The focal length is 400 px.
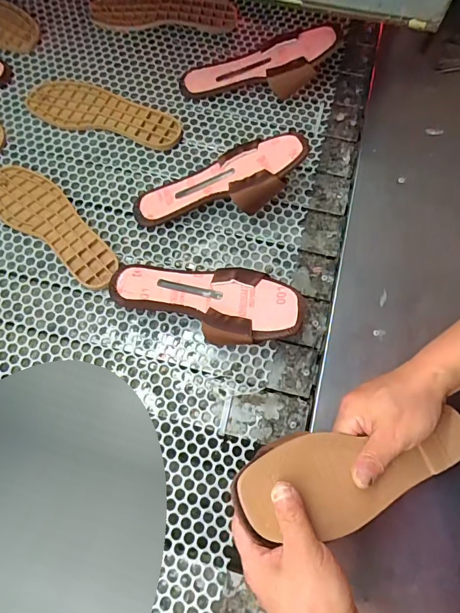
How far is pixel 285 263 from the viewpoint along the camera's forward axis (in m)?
0.552

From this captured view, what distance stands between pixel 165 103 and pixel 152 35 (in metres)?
0.146

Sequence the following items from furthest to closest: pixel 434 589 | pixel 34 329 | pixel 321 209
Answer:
pixel 321 209 > pixel 34 329 > pixel 434 589

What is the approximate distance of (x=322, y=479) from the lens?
1.154ft

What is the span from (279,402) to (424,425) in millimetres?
176

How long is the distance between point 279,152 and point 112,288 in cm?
28.3

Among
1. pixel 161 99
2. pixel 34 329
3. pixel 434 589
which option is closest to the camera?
pixel 434 589

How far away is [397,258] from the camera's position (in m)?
0.541

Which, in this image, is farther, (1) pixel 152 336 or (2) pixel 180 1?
(2) pixel 180 1

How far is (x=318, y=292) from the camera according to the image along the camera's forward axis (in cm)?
53.6

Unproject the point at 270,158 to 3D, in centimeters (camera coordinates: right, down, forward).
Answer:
(5.3, -19.6, 53.2)

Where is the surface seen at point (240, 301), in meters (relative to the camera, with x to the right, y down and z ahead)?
(0.012, -0.005, 0.479)

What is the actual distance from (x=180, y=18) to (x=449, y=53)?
0.438 meters

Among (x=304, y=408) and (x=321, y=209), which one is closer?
(x=304, y=408)

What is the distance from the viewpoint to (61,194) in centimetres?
57.5

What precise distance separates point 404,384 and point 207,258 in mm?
301

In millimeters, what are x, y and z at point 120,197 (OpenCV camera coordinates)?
(-159, -160, 583)

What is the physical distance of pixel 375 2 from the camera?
0.468 meters

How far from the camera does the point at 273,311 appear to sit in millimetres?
462

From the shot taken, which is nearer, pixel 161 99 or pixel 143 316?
pixel 143 316

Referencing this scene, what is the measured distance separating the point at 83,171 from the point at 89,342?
0.867 ft

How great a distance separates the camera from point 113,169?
1.958 feet

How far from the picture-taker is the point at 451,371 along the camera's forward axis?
36.1 centimetres
